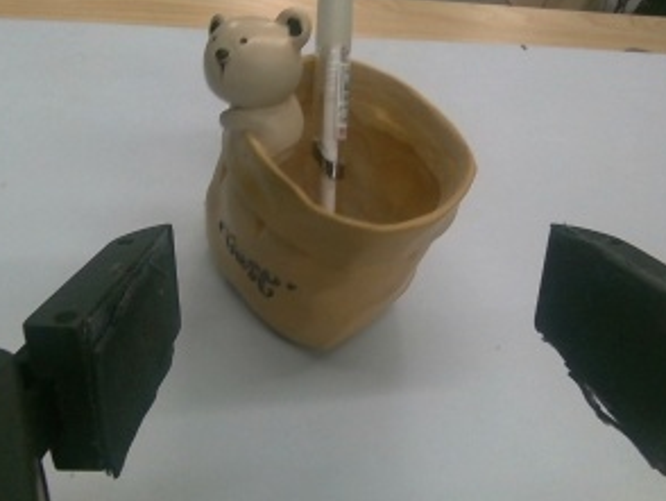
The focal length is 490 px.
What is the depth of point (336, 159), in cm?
16.6
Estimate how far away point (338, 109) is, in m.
0.162
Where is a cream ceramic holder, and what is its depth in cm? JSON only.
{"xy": [316, 264], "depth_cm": 14.4}
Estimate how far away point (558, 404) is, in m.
0.191
